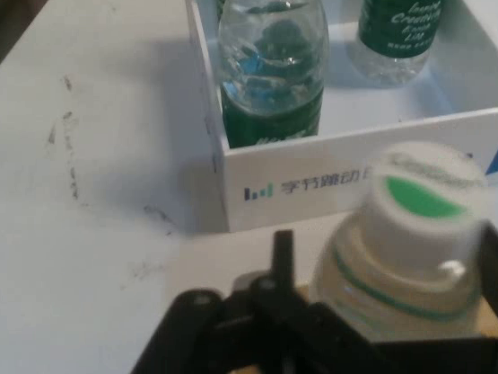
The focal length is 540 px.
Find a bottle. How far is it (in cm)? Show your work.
Position in the image: (273, 31)
Opposite edges: (219, 45), (328, 41)
Size in the image = sqrt((328 - 219)^2 + (45 - 41)^2) = 109 px
Physical size ≈ 5.7 cm
Distance from the camera = focal length * physical size / size in the image = 540 * 5.7 / 109 = 28.2 cm
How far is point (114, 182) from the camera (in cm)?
37.4
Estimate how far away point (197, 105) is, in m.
0.423
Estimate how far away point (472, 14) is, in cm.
38.5
